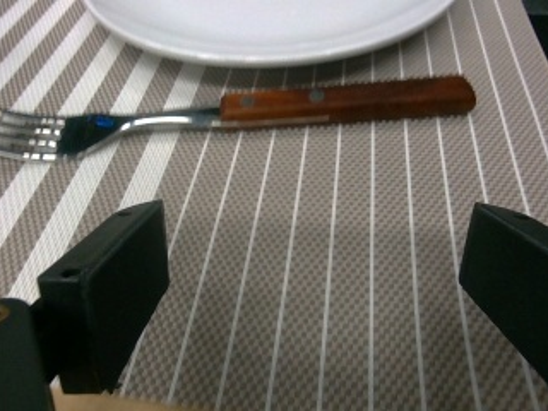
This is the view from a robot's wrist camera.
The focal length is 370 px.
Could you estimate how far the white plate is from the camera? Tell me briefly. Around 0.176 m.
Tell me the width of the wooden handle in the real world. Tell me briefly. About 0.013 m.
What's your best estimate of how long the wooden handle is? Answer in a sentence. That's around 0.097 m.
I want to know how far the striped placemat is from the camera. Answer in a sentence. Its depth is about 0.106 m.
